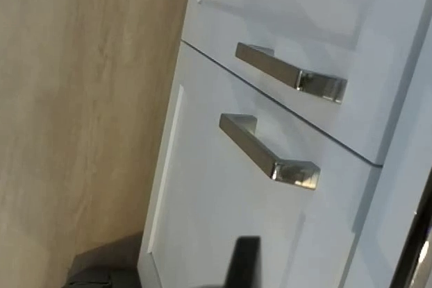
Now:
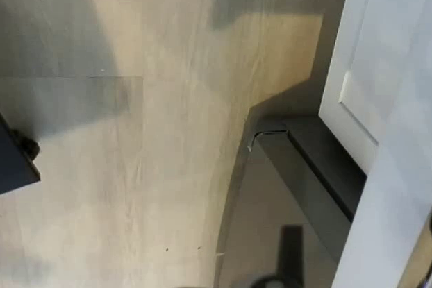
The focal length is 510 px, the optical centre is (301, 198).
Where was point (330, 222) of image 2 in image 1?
out of view
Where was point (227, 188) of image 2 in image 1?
out of view
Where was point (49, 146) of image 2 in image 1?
out of view
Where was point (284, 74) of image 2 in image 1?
[116, 223]
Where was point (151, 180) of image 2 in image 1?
out of view
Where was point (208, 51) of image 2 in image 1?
[23, 192]
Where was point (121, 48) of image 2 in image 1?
out of view
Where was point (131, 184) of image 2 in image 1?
out of view
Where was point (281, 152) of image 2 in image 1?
out of view
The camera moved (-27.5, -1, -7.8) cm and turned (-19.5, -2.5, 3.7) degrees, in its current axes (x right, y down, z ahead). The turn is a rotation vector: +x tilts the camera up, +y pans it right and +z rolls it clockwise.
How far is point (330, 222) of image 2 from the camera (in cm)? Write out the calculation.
Same point in image 1: out of view, so can't triangulate
Depth ≈ 80.5 cm
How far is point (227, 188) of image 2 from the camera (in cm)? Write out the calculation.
Same point in image 1: out of view, so can't triangulate
Depth ≈ 112.9 cm
